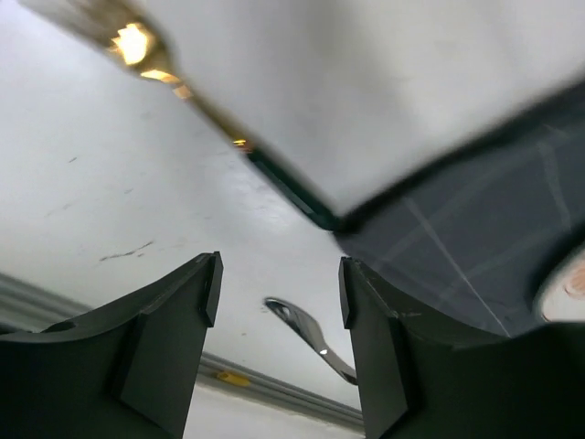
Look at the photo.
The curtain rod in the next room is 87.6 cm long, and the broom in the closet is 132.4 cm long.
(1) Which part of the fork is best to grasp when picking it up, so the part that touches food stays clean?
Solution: The handle
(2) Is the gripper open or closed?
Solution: The gripper is open, with a gap between its two fingers.
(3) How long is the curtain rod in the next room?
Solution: 87.6 cm
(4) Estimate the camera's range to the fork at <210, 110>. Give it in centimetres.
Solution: 18.5cm
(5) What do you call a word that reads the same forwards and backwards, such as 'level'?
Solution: A palindrome
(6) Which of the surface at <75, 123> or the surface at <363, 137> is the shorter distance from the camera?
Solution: The surface at <75, 123>
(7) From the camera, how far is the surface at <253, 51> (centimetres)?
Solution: 16.9cm
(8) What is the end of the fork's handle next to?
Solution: It is next to a corner of the dark, white-lined material.
